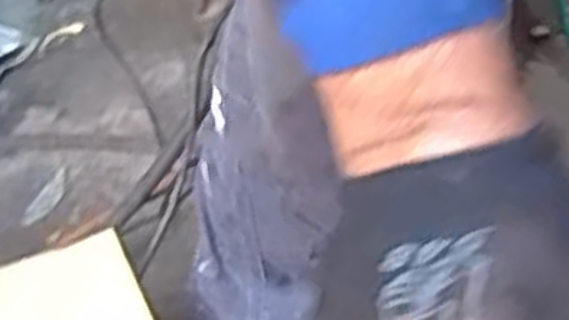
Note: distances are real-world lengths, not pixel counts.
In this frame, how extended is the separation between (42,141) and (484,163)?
3.178ft

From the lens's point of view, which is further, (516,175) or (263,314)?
(263,314)

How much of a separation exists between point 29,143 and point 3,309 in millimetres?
575

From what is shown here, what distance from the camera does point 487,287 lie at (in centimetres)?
30.5

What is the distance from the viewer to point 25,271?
726 mm

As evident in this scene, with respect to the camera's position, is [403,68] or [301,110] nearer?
[403,68]

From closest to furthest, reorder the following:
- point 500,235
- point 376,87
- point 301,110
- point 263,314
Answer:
point 500,235 → point 376,87 → point 301,110 → point 263,314

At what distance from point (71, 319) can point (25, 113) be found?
0.657 meters

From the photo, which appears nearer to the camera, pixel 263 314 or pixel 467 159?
pixel 467 159

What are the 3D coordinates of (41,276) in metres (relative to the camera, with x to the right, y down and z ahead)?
(-0.167, 0.080, 0.716)

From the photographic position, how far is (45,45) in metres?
1.396

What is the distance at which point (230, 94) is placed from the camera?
63.3 cm

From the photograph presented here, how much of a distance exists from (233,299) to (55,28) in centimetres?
78.2

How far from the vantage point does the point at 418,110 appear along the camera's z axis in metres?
0.350

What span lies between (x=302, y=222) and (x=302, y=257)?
1.81 inches

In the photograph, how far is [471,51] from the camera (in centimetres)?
34.5

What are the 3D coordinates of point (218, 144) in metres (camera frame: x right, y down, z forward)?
(-0.042, -0.010, 0.673)

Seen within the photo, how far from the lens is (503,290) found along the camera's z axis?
30.4cm

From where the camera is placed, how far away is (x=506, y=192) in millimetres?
331

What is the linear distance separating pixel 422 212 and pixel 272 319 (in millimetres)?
430

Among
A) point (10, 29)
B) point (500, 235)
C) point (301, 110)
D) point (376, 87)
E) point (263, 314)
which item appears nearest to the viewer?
point (500, 235)

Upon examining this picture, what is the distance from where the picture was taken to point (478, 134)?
0.345 m

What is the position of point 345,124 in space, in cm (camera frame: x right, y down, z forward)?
(2.2, -1.3, 37.1)
